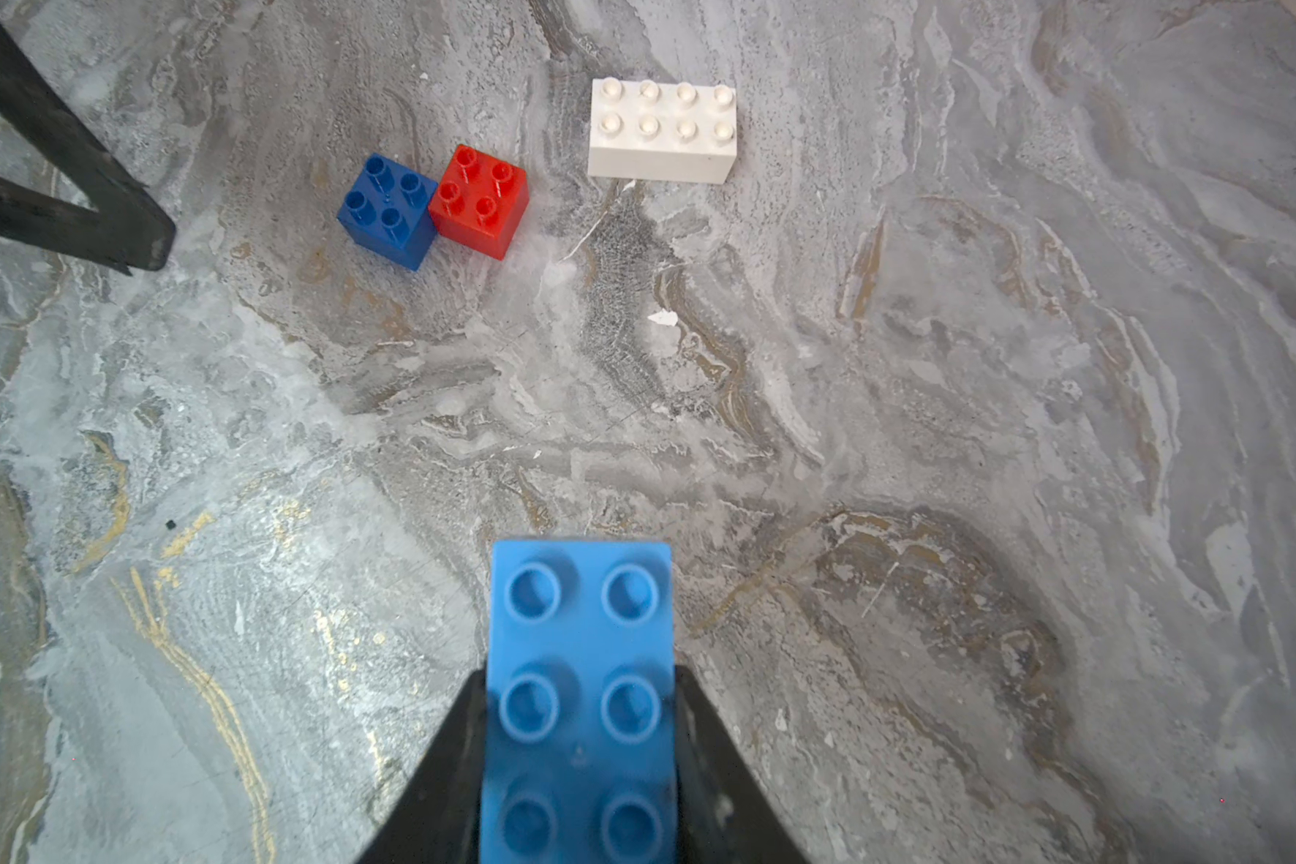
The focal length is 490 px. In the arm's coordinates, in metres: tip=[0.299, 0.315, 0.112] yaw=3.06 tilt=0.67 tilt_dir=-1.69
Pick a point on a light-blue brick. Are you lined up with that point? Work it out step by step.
Light-blue brick: at (581, 694)
Where the gripper would land if it went straight down: (586, 699)
Gap right in the picture ≈ -0.001 m
Gap up in the picture ≈ 0.006 m
Picture right, in the arm's axes = (cos(yaw), sin(yaw)) = (cos(3.06), sin(3.06)) = (-0.997, 0.082)
Picture up, in the arm's axes = (-sin(yaw), cos(yaw)) = (-0.082, -0.997)
Move = gap right × picture right + gap up × picture up = -0.001 × (-0.997, 0.082) + 0.006 × (-0.082, -0.997) = (0.001, -0.006) m
Goal = tip + move = (0.299, 0.315) + (0.001, -0.006) = (0.300, 0.309) m
Length of the move = √(0.001² + (-0.006)²) = 0.006 m
Lined up (within 0.02 m)? 0.006 < 0.02, so yes
